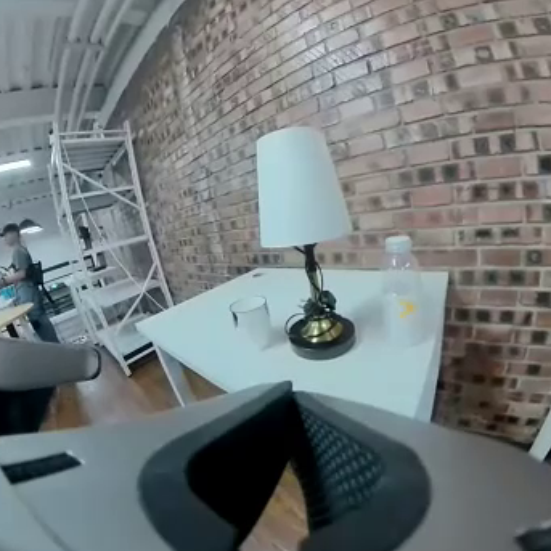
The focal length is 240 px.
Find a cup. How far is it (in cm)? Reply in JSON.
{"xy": [249, 314], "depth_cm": 44.7}
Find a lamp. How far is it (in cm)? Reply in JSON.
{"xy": [304, 211], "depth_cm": 33.8}
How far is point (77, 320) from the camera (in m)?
3.060
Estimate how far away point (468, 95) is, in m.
0.464
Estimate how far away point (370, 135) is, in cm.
66.7
